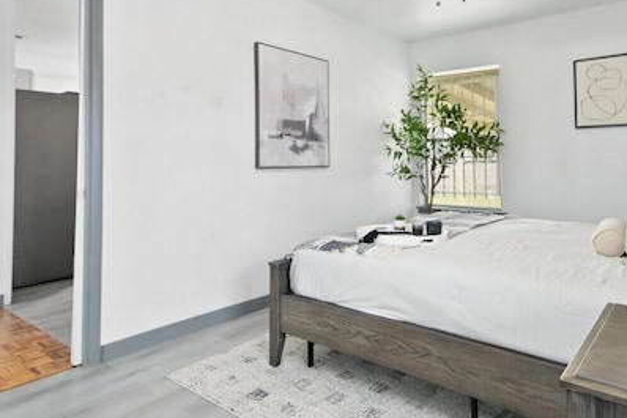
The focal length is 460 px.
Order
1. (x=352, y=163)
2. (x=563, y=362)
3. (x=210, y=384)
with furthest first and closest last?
1. (x=352, y=163)
2. (x=210, y=384)
3. (x=563, y=362)

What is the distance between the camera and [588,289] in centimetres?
169

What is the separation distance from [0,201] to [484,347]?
12.5 ft

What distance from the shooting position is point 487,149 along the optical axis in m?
4.63

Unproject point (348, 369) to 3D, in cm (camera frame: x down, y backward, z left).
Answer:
(88, -267, -20)

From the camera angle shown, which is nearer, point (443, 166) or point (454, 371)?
point (454, 371)

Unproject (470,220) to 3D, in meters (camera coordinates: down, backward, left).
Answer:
(0.07, -3.36, -1.15)

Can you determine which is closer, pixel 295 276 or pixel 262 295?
pixel 295 276

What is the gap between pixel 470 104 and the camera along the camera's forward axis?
16.2 ft

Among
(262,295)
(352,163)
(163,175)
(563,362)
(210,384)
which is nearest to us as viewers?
(563,362)

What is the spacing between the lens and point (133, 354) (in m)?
2.96

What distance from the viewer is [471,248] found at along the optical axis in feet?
7.68

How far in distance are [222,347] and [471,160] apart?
334 cm

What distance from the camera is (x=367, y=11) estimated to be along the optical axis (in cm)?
428

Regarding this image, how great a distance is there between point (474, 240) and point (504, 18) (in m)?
2.94

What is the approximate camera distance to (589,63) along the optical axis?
13.5 feet

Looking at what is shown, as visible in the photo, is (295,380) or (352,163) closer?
(295,380)

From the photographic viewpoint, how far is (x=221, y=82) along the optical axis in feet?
11.0

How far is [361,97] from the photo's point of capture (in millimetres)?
4721

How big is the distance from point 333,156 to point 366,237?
193cm

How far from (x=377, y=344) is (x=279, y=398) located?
56 centimetres

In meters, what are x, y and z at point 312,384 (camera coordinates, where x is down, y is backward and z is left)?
(0.90, -2.51, 0.00)

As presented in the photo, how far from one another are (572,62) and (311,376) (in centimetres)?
378
